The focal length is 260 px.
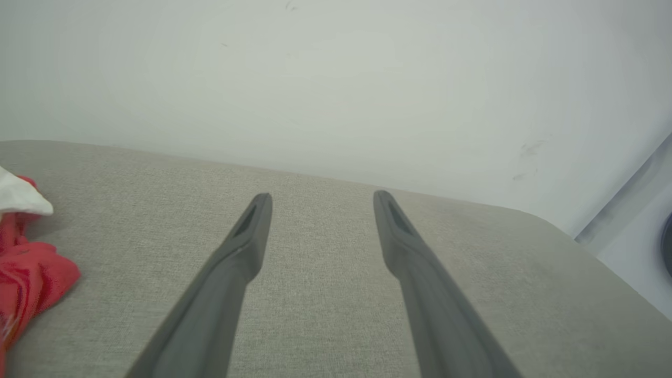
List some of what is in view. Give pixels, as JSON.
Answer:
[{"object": "garment", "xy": [26, 273]}]

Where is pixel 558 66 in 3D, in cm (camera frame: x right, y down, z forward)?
(56.6, -28.6, 61.2)

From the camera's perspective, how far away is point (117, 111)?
50.3 cm

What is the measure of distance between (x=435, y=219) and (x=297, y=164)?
342 millimetres

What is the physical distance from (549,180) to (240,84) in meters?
0.955

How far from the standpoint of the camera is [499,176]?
0.761 m

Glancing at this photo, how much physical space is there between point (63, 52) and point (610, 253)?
1.731 meters

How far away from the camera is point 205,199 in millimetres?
323

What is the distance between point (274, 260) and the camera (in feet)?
0.868

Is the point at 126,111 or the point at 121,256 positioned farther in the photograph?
the point at 126,111

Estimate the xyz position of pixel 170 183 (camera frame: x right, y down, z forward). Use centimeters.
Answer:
(-21.5, 0.3, 33.5)

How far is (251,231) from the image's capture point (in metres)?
0.081

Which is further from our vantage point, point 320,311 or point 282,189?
point 282,189

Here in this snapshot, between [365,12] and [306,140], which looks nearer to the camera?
[365,12]

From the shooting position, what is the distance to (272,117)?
1.841 ft

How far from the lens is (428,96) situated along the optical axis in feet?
1.956

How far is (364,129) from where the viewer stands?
61.0cm

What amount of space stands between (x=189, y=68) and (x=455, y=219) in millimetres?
575
